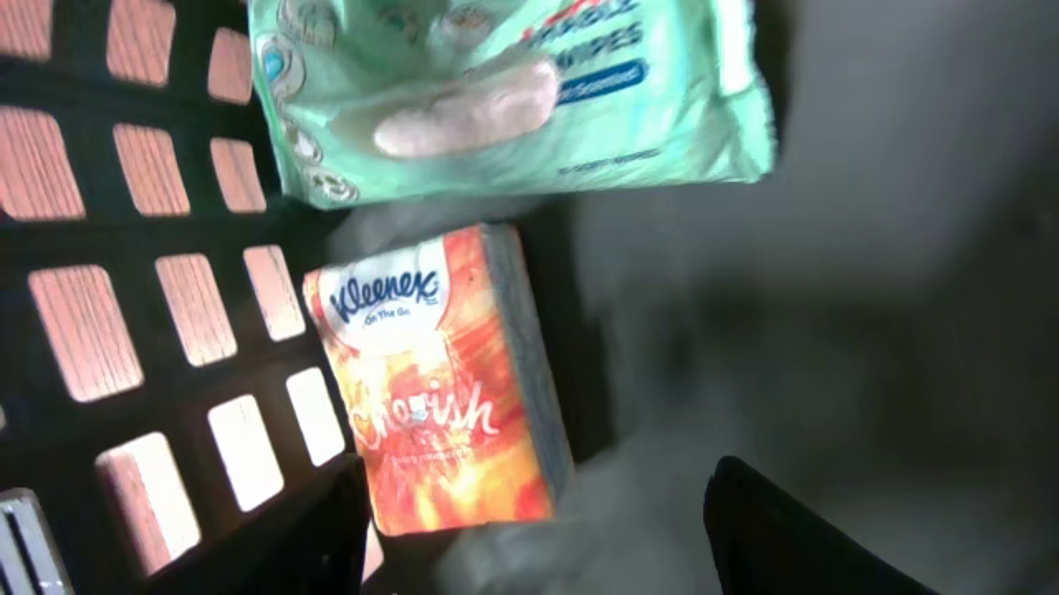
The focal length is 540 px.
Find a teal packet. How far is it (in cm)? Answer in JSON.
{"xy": [439, 98], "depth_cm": 11.3}
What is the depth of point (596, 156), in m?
0.114
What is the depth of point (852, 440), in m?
0.135
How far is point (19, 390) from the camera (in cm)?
9.1
